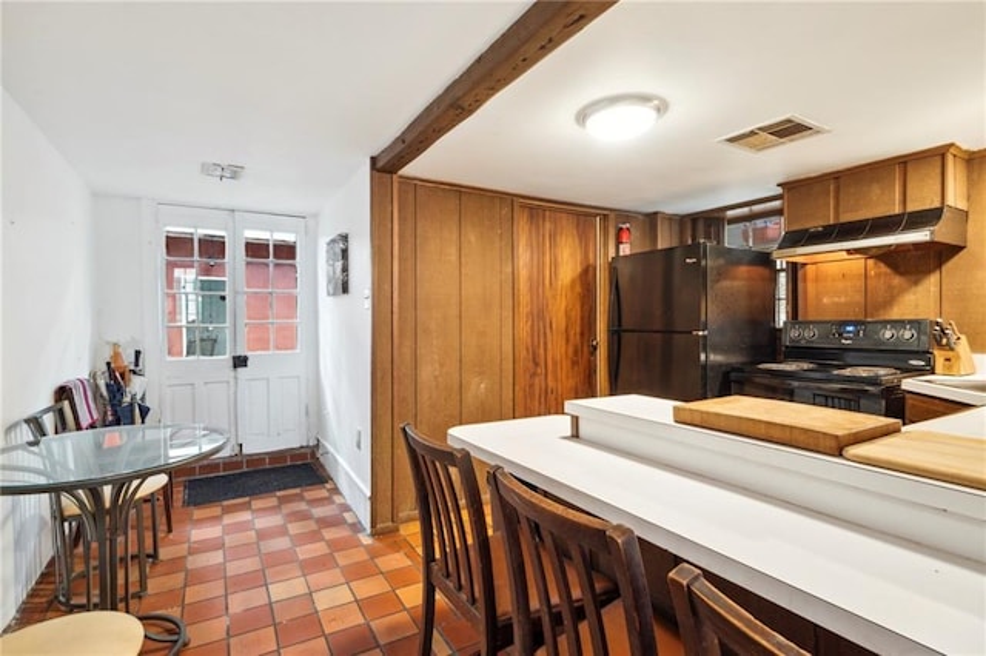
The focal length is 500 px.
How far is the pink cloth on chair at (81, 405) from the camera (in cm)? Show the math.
Edges: (73, 378), (95, 425)
Real span ~ 28.4 cm
Span in pixels = sqrt((95 - 73)**2 + (425 - 378)**2) = 52 px
Depth = focal length * real span / span in pixels = 500 * 28.4 / 52 = 273.1 cm
